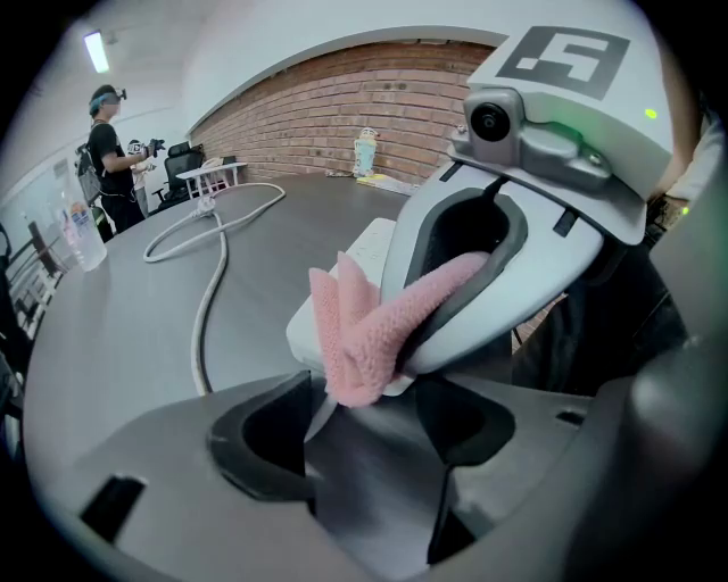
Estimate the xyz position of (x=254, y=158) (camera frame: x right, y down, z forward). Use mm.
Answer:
(-1001, -1185, 1170)

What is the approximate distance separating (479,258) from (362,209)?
0.325 m

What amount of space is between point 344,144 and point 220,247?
0.910 metres

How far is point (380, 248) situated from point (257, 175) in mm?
1780

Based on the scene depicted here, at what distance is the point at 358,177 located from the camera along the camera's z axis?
0.628 meters

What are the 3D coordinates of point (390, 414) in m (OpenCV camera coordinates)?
(0.016, 0.080, 0.095)

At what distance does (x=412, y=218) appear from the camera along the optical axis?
0.105 meters

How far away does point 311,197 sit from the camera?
40.0cm

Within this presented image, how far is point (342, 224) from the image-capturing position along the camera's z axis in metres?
0.289

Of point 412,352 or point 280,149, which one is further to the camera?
point 280,149

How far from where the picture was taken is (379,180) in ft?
2.106

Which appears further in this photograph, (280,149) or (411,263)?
(280,149)

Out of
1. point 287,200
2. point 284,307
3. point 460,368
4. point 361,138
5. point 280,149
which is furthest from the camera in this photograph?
point 280,149

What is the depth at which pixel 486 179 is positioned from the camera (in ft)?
0.269

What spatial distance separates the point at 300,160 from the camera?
948 millimetres

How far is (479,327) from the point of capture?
0.069m

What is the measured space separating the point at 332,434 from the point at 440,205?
0.155m

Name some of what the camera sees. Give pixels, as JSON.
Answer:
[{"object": "brick wall", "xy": [340, 102]}]
